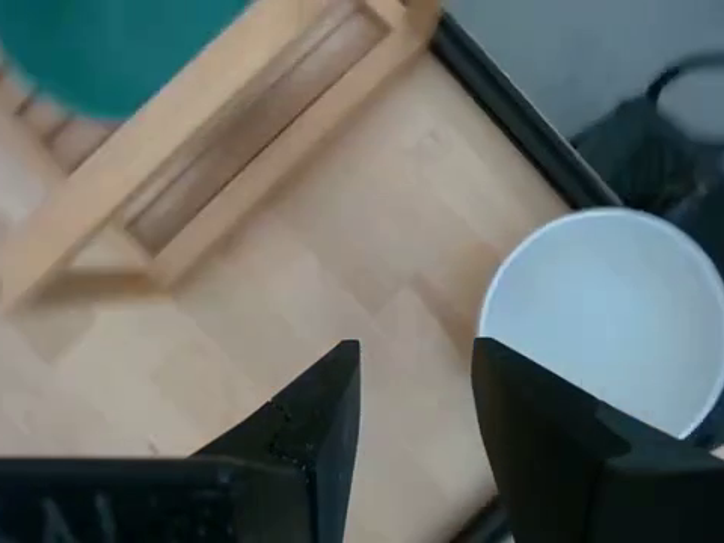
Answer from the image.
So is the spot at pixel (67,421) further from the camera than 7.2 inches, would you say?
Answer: Yes
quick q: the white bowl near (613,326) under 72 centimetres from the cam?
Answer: Yes
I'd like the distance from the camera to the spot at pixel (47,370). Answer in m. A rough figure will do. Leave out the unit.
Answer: 0.34
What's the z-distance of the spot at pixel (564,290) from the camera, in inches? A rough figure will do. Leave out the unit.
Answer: 13
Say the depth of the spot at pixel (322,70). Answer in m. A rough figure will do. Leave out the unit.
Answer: 0.34
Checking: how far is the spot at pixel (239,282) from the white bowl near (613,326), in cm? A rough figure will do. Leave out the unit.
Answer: 25
